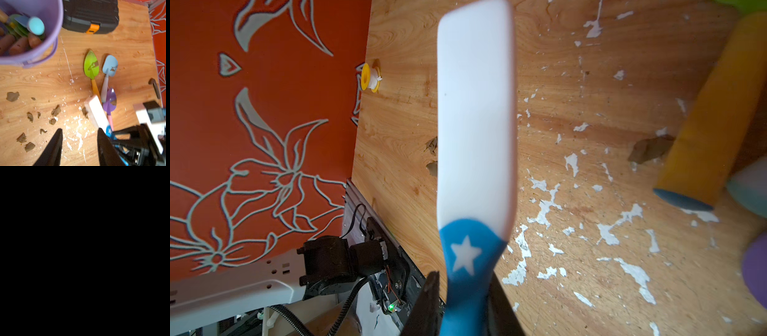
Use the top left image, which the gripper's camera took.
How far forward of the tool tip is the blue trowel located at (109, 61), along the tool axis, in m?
About 0.352 m, forward only.
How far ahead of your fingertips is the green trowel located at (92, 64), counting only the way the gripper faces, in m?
The green trowel located at (92, 64) is 0.315 m ahead.
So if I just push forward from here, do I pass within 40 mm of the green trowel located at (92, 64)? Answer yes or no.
No
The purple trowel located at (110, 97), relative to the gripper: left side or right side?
Should be right.
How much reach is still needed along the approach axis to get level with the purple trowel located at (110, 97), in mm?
Around 276 mm forward.
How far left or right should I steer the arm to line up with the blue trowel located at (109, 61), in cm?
My estimate is 14.3 cm to the right.
